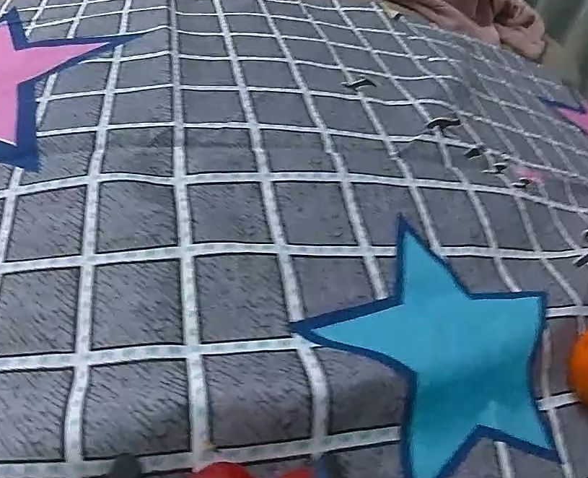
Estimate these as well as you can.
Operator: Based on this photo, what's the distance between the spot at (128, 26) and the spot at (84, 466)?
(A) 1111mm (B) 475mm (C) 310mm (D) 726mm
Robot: C
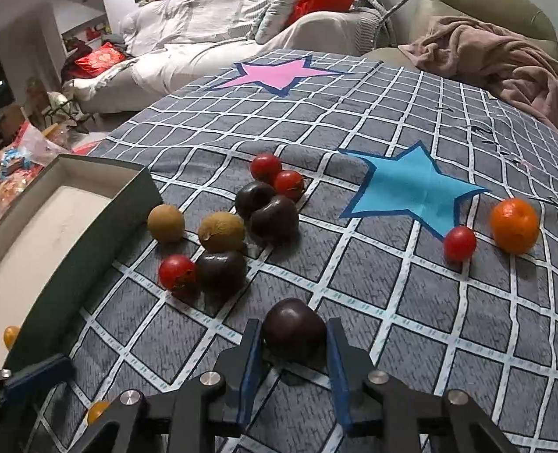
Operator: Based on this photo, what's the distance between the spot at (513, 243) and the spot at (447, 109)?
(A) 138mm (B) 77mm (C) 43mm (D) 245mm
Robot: D
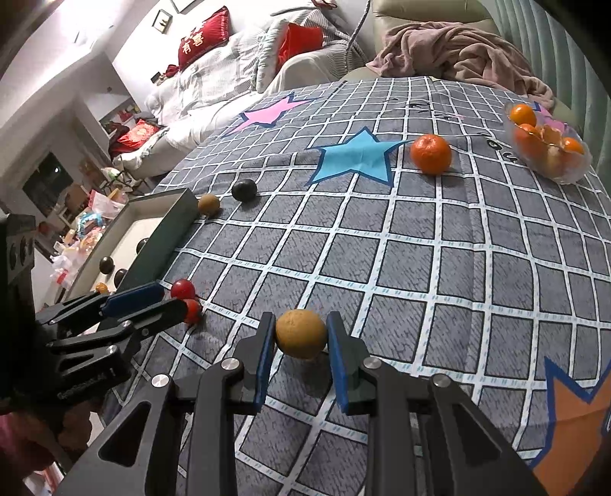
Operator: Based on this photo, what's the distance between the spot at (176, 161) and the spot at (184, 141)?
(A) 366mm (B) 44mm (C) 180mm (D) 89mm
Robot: A
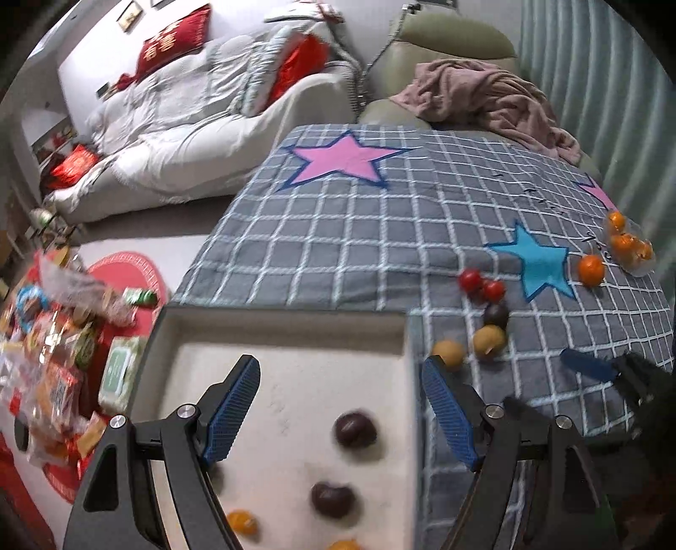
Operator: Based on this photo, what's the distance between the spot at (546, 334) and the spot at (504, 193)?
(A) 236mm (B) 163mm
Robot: A
